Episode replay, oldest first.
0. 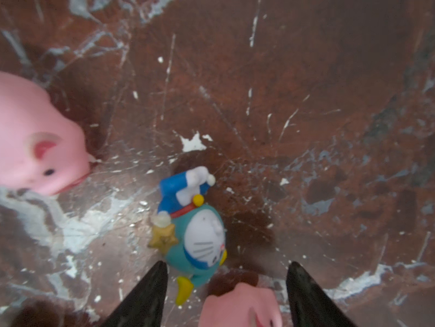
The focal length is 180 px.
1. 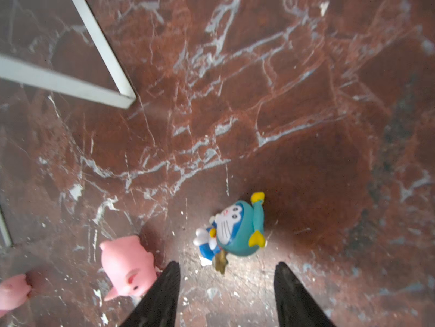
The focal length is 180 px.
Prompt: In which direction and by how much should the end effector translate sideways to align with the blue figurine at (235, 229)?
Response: 0.3 in right

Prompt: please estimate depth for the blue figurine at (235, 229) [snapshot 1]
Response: 3.9 in

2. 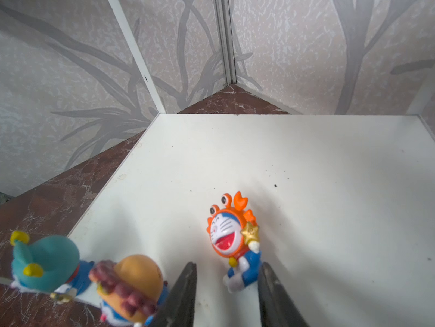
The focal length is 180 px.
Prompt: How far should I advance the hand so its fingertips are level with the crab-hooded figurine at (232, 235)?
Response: 0.4 in

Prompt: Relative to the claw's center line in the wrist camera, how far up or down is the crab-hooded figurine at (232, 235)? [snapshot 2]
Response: 0.5 in up

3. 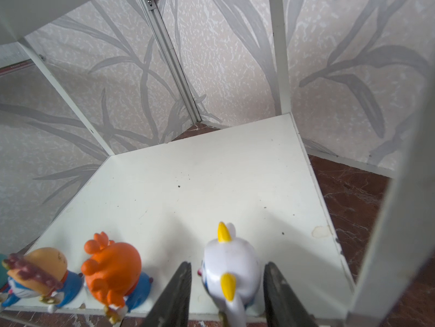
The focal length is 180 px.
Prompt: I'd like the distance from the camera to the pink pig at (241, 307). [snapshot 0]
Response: 3.6 in

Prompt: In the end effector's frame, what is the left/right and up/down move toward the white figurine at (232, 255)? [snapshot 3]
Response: 0.2 in right, then 0.8 in up

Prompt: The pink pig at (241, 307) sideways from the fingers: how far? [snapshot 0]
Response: 0.4 in right

